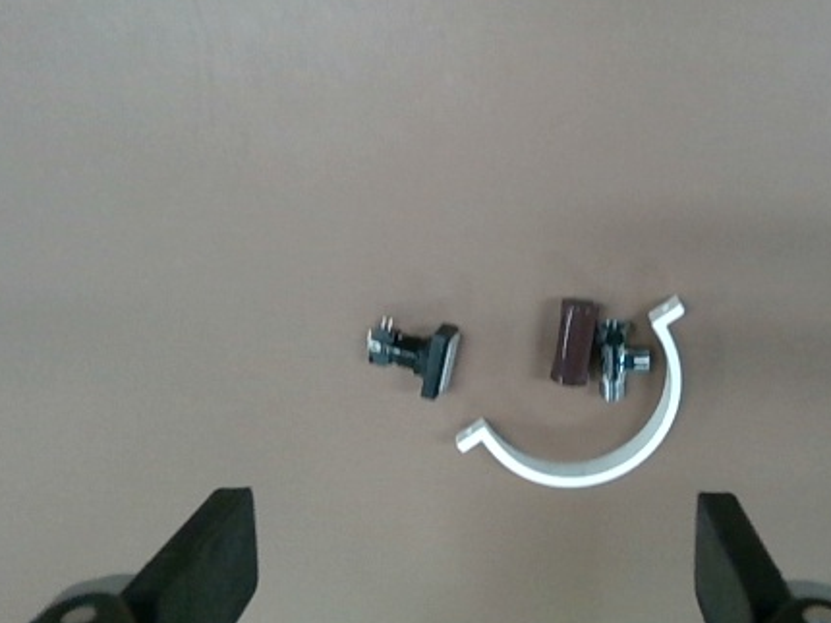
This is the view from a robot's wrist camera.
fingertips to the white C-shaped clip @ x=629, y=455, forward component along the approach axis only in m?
0.396
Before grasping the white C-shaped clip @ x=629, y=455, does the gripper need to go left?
Nope
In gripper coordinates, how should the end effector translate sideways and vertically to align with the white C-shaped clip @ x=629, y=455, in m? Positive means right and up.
(0.091, -0.129)
